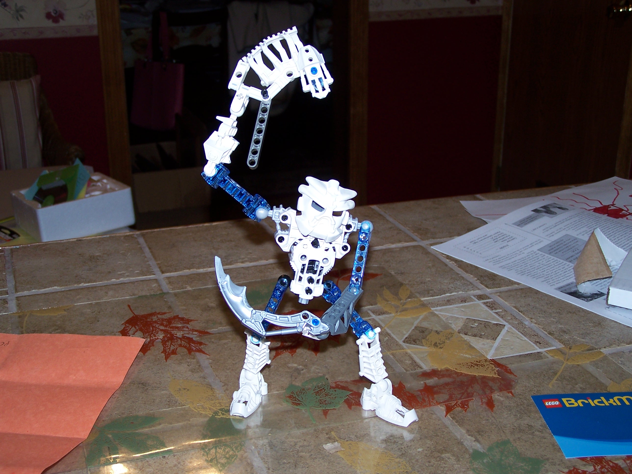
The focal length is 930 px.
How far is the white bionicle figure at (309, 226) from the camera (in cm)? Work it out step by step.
Opposite edges: (294, 27), (387, 422)
Actual span: about 29.4 cm
Span in the image = sqrt((387 - 294)^2 + (422 - 27)^2) = 406 px
Depth = focal length * actual span / span in the image = 930 * 29.4 / 406 = 67.3 cm
